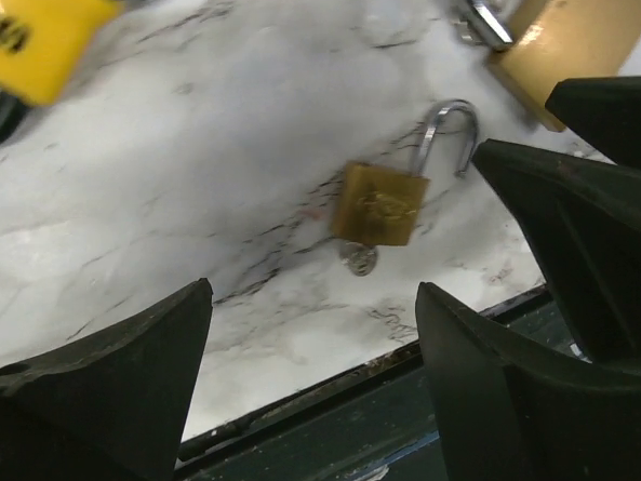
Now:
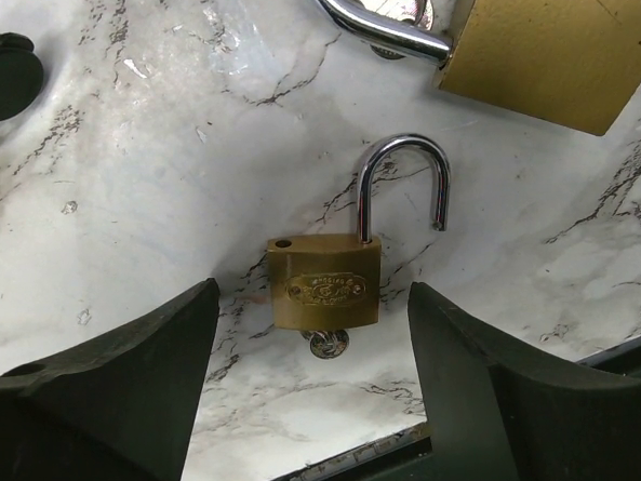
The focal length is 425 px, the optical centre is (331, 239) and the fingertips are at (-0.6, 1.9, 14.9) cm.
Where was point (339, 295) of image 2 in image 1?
[396, 214]
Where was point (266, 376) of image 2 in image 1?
[294, 294]
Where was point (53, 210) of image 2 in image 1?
[166, 87]
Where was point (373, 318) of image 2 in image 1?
[408, 240]
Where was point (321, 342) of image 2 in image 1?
[360, 259]
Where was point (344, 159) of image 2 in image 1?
[416, 109]
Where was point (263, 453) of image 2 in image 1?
[261, 377]
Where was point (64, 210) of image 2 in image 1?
[177, 90]
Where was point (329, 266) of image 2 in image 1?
[395, 189]
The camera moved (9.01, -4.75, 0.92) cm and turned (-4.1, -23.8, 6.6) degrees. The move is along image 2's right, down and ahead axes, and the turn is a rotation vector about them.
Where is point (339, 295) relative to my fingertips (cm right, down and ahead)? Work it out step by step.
Same point in image 1: (396, 214)
Lens distortion: small
With the camera's turn undone = (396, 214) rotated by (4.1, 23.8, -6.6) degrees = (597, 156)
Disparity in x = 597 - 339 = 258 px
Pixels from centre = 597 - 331 = 266 px
Depth = (focal length * move right - pixels from centre * move ahead) / disparity = (425 * 9.01 - 266 * 0.92) / 258 = (3829.25 - 244.72) / 258 = 3584.53 / 258 = 13.9 cm
Right of the camera = (x - centre x) * depth / focal length = (339 - 331) * 13.9 / 425 = 0.3 cm
Down from the camera = (y - centre y) * depth / focal length = (295 - 239) * 13.9 / 425 = 1.8 cm
From the fingertips = (right, down, depth) - fingertips = (0.3, 1.8, 13.9) - (-0.6, 1.9, 14.9) = (0.9, -0.1, -1.0) cm
Would the fingertips close on that exact spot? yes
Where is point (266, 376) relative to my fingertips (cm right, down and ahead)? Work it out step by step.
Same point in image 1: (294, 294)
Lens distortion: small
With the camera's turn undone = (294, 294) rotated by (4.1, 23.8, -6.6) degrees = (480, 259)
Disparity in x = 480 - 266 = 214 px
Pixels from centre = 480 - 331 = 149 px
Depth = (focal length * move right - pixels from centre * move ahead) / disparity = (425 * 9.01 - 149 * 0.92) / 214 = (3829.25 - 137.08) / 214 = 3692.17 / 214 = 17.3 cm
Right of the camera = (x - centre x) * depth / focal length = (266 - 331) * 17.3 / 425 = -2.6 cm
Down from the camera = (y - centre y) * depth / focal length = (376 - 239) * 17.3 / 425 = 5.6 cm
From the fingertips = (right, down, depth) - fingertips = (-2.6, 5.6, 17.3) - (-0.6, 1.9, 14.9) = (-2.0, 3.7, 2.4) cm
Would the fingertips close on that exact spot? no
